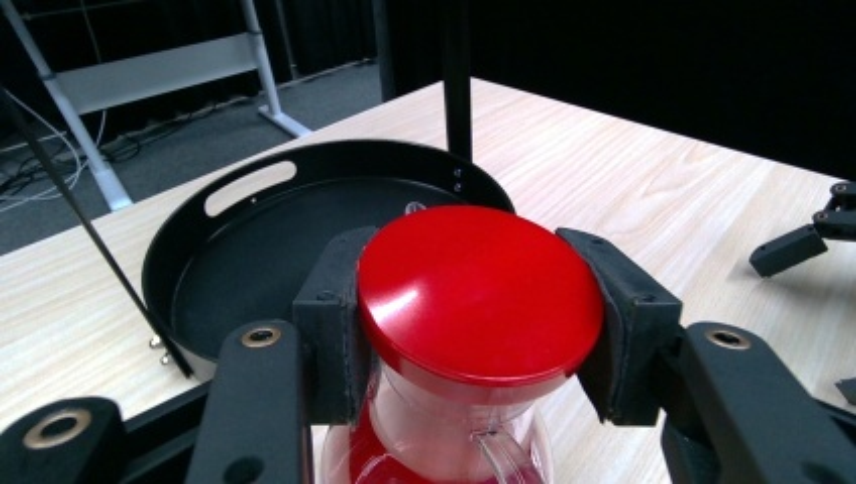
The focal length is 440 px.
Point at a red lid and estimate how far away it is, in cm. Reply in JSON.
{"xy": [479, 291], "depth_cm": 8.1}
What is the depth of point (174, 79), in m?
1.703
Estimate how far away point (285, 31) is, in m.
2.272
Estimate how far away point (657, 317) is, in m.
0.073
